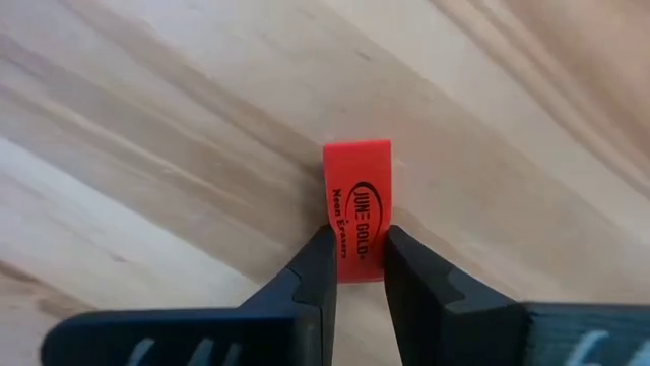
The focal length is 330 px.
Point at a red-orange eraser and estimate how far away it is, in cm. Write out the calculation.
Position in the image: (358, 207)
Edge pixels: (328, 211), (391, 211)
Size in pixels = 391 − 328 = 63 px
Actual size ≈ 1.9 cm
Depth = focal length × actual size ÷ size in pixels = 330 × 1.9 ÷ 63 = 10.0 cm
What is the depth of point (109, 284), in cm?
11.8
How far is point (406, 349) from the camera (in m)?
0.08
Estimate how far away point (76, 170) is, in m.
0.11
